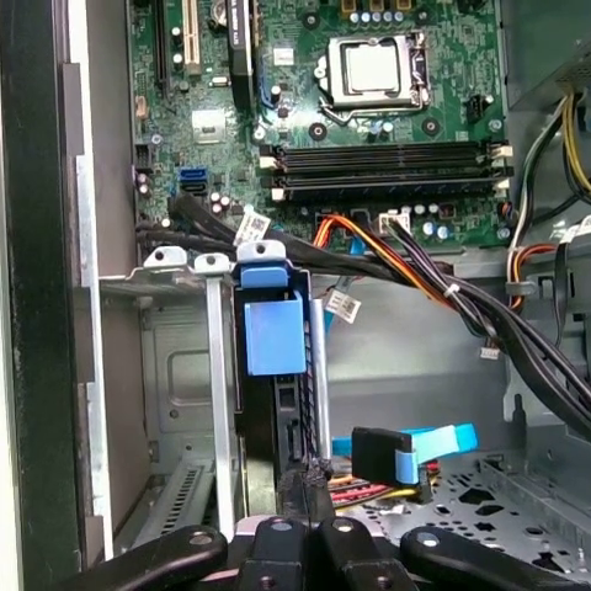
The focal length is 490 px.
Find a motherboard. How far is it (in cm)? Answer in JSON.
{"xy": [299, 111], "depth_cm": 31.7}
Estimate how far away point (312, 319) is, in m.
0.185
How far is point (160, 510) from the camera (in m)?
0.247
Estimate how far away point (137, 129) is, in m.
0.313
